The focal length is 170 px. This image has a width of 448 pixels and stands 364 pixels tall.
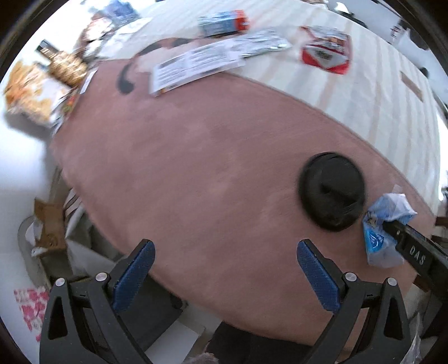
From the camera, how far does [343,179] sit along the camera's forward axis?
161mm

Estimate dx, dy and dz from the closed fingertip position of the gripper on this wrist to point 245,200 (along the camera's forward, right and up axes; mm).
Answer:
(54, 23, 24)

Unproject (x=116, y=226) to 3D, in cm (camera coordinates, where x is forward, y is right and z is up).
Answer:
(21.7, -16.2, -5.3)

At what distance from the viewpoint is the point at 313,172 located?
0.553 feet

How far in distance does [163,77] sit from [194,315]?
3.864 ft

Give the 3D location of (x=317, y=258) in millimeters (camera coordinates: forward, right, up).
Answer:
(80, 51, -37)

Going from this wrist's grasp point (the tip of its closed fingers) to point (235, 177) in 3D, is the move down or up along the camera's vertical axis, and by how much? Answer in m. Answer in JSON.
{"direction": "up", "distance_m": 0.049}

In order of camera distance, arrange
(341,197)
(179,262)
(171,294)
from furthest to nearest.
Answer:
(171,294) → (179,262) → (341,197)

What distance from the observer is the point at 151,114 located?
8.80 inches

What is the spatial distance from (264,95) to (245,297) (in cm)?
24.8

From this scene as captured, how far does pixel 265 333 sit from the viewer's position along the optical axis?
16.2 cm

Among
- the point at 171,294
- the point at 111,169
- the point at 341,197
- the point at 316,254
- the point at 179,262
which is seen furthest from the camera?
the point at 171,294

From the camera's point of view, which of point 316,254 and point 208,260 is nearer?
point 316,254

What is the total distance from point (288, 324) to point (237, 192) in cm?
18.1

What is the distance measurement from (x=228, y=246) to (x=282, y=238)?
0.060m

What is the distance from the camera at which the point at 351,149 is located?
0.543 ft

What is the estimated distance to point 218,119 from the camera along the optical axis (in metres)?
0.201

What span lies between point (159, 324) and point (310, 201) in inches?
34.94

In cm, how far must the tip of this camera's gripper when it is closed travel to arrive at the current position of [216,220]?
5.8

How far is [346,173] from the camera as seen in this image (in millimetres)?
162

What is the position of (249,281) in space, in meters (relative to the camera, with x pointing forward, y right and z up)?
(0.174, 0.027, -0.102)

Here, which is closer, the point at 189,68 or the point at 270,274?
the point at 270,274

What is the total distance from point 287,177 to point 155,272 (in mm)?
204

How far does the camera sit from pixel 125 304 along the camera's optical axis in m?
0.061

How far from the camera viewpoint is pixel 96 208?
230 mm

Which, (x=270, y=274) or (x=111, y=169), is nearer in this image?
(x=270, y=274)

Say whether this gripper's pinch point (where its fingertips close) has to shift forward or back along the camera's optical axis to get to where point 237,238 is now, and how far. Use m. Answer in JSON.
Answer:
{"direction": "forward", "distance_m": 0.051}
